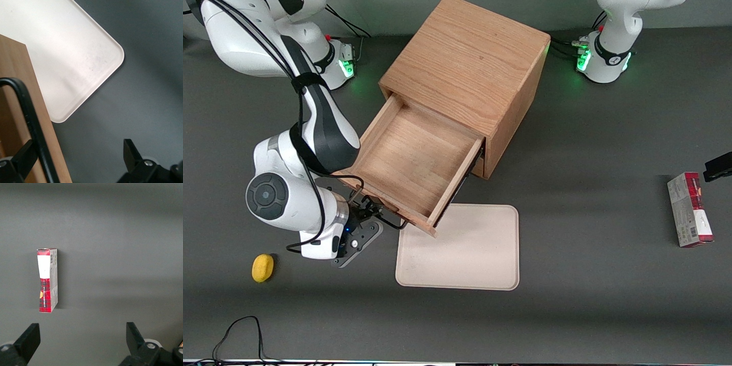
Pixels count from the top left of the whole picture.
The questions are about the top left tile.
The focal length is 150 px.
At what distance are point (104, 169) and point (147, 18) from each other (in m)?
0.417

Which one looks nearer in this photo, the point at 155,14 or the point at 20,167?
the point at 20,167

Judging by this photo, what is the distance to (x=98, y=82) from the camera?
38.9 cm

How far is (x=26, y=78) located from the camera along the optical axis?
0.662ft

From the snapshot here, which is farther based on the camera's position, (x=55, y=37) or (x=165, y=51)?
(x=55, y=37)

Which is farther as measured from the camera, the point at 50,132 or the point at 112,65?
the point at 112,65

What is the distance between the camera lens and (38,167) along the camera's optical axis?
164 millimetres

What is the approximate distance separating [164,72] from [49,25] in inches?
12.58

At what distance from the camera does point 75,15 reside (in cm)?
37.2

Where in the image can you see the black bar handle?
(31, 114)

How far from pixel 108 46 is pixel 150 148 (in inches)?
11.42

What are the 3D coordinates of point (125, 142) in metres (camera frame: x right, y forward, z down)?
(0.030, 0.130, 0.045)

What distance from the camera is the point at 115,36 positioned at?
36.9cm

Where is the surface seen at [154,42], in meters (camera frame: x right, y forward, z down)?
(0.153, 0.360, -0.119)

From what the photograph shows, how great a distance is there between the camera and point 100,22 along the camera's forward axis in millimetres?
368

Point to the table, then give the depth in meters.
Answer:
(162, 76), 0.368 meters

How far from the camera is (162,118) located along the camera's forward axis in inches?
15.00

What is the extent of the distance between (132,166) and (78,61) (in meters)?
0.317

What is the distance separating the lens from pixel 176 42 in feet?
1.160
